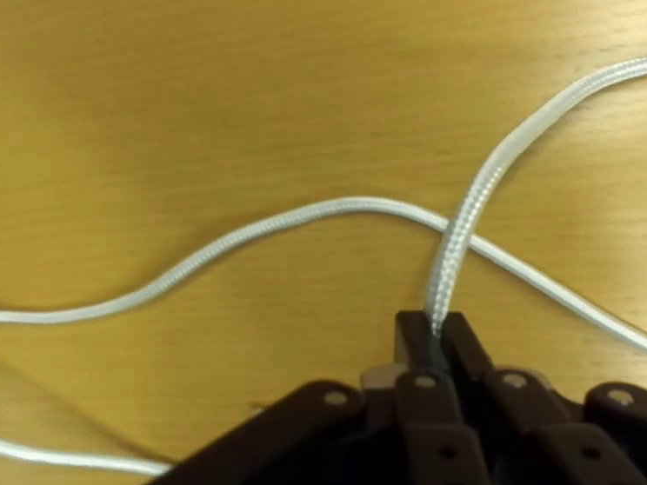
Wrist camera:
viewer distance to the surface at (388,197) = 25.5 cm
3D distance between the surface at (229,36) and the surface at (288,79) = 3.1 cm
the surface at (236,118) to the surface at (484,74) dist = 10.1 cm
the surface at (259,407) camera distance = 28.2 cm
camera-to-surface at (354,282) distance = 26.3 cm
